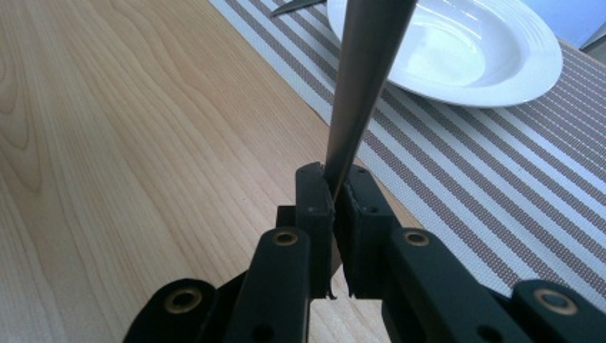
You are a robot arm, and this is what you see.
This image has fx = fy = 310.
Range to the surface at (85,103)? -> Somewhere near 9.6 inches.
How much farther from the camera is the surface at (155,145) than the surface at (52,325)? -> Just about 2.5 inches.
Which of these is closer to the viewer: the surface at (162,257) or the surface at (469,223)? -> It's the surface at (162,257).
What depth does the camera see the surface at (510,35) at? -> The camera is 11.5 inches from the surface at (510,35).
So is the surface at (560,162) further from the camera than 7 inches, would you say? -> Yes.
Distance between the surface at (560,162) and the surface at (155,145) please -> My estimate is 12.5 inches.
